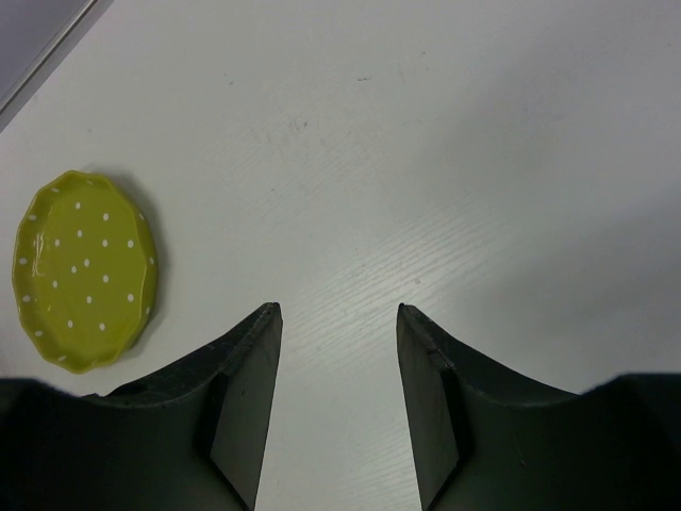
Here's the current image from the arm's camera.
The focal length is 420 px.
Operator: How much lateral travel brings the tool tip in line with the yellow-green dotted plate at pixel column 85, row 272? Use inches. Count right as positive.
Robot: -9.9
Operator: Along the tool's pointing axis, how far past the tip is the yellow-green dotted plate? Use inches.
Robot: 6.9
